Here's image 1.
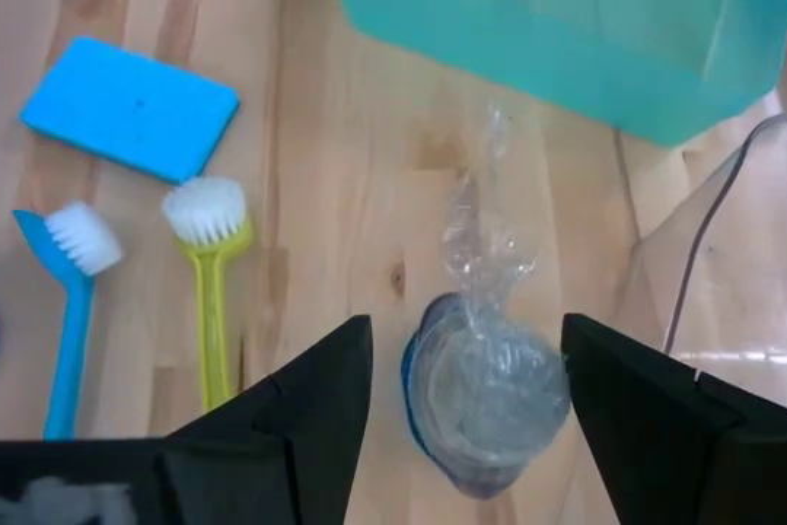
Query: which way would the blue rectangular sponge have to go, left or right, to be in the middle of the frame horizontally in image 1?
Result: right
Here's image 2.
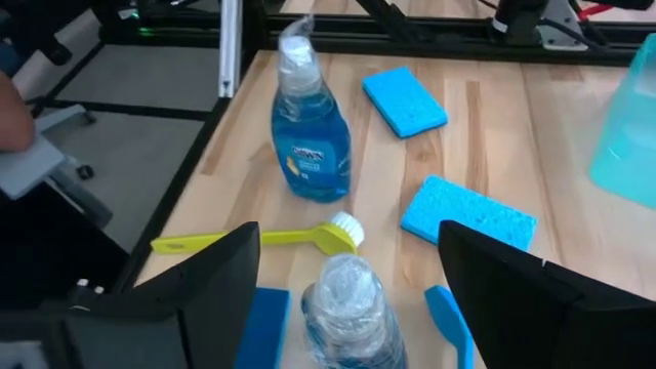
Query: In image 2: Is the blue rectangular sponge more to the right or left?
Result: right
